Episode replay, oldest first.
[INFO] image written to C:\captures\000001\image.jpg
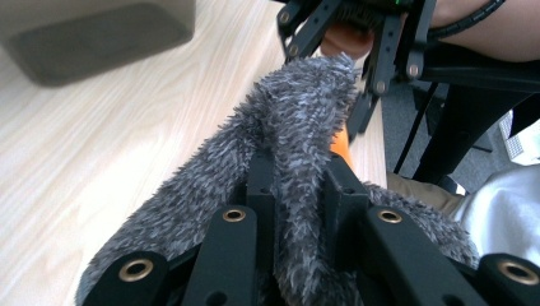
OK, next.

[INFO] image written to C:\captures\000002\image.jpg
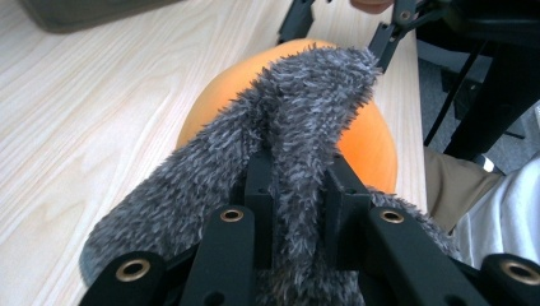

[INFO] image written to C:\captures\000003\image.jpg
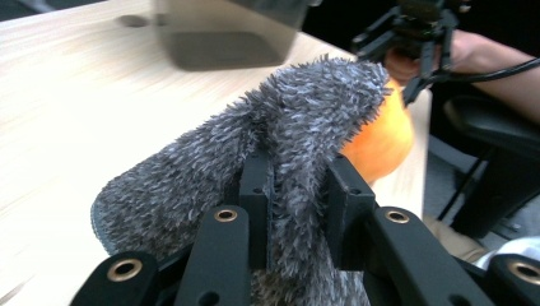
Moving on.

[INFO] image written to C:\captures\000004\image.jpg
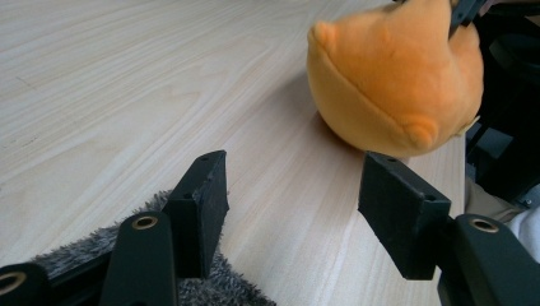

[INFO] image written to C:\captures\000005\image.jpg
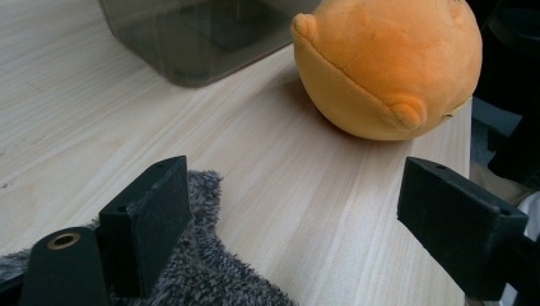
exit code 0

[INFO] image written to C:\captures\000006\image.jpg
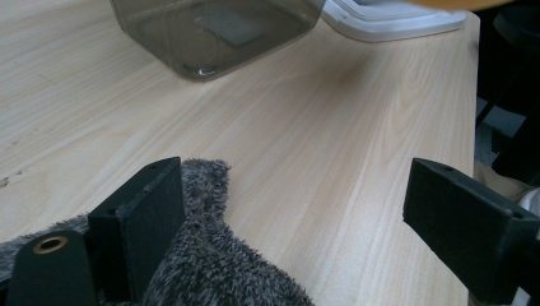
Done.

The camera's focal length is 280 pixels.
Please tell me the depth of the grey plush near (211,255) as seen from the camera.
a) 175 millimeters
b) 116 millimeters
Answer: b) 116 millimeters
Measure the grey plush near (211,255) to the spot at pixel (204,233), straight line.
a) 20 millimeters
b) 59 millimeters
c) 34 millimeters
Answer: a) 20 millimeters
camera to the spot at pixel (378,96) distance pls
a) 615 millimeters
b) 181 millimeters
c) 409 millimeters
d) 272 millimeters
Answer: d) 272 millimeters
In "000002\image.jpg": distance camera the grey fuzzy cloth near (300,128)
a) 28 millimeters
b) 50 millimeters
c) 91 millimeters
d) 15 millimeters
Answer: c) 91 millimeters
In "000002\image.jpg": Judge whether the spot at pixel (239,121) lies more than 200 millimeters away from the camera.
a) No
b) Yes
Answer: a) No
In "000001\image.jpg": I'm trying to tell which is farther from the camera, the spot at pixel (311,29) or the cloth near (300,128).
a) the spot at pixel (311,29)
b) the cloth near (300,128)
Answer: a) the spot at pixel (311,29)
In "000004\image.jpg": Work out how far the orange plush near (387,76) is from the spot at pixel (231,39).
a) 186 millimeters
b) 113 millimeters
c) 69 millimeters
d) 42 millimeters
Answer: a) 186 millimeters
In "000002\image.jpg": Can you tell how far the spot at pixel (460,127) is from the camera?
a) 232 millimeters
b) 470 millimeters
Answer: b) 470 millimeters
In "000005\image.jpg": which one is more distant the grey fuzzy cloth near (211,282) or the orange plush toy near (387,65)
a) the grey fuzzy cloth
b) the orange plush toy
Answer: b) the orange plush toy
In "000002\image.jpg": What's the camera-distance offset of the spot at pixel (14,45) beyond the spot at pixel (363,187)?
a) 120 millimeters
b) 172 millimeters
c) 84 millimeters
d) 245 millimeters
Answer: b) 172 millimeters
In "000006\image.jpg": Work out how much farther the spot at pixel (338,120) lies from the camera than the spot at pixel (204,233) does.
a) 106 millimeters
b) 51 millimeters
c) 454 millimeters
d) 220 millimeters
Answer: a) 106 millimeters
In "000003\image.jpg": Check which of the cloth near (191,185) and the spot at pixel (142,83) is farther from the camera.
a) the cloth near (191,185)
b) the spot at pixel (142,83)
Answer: b) the spot at pixel (142,83)
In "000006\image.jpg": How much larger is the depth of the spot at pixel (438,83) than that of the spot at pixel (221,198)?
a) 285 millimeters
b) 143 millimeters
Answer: b) 143 millimeters
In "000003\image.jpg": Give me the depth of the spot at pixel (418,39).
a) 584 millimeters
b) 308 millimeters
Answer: b) 308 millimeters
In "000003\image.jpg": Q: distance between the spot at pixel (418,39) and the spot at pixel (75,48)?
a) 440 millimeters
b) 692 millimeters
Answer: a) 440 millimeters
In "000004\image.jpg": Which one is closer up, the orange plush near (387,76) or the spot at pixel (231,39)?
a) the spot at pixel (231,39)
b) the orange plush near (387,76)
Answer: b) the orange plush near (387,76)
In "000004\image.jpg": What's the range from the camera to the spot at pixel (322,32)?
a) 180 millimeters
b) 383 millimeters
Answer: a) 180 millimeters
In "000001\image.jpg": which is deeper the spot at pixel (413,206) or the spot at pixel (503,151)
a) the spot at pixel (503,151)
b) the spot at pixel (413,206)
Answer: a) the spot at pixel (503,151)
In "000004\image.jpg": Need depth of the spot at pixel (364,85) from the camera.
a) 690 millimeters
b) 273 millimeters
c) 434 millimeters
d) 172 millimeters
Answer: d) 172 millimeters
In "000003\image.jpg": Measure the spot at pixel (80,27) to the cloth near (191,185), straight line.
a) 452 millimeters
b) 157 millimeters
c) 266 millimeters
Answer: a) 452 millimeters
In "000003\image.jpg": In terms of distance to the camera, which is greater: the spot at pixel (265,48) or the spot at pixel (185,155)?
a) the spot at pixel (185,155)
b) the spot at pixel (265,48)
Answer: b) the spot at pixel (265,48)
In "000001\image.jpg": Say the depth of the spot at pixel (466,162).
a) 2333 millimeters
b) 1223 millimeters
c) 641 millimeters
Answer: b) 1223 millimeters
